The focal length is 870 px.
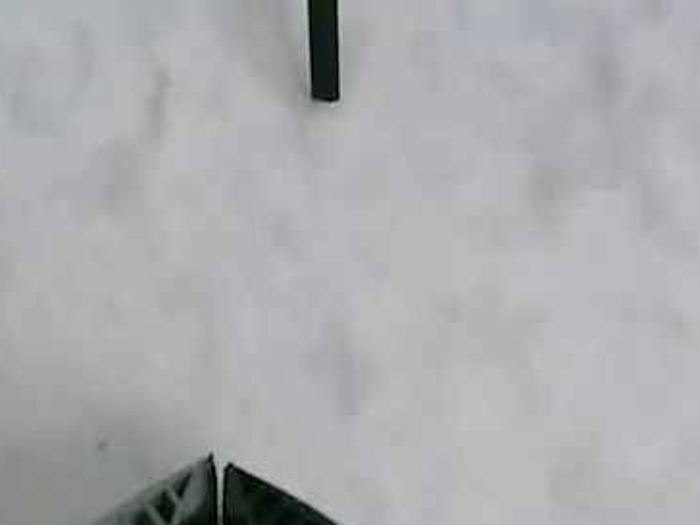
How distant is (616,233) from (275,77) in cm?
6.5

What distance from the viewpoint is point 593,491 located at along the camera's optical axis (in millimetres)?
141

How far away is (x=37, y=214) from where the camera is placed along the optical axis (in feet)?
0.501

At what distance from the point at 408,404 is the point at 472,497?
0.018 meters

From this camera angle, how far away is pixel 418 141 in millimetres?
156

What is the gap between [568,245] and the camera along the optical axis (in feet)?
0.496

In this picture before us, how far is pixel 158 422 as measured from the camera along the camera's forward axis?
0.472 feet

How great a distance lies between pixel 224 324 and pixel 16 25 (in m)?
0.070

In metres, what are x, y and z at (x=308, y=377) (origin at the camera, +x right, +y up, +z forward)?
(-0.007, -0.019, 0.146)

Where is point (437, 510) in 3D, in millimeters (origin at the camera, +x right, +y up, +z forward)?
(14, -40, 140)

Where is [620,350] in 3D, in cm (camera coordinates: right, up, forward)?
(4.4, -1.5, 14.7)

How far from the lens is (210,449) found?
0.143 m

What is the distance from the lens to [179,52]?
6.31 inches

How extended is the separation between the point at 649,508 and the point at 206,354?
0.076 m

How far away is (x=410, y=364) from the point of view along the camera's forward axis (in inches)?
5.75

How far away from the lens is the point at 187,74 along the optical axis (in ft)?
0.522

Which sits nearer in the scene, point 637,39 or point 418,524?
point 418,524
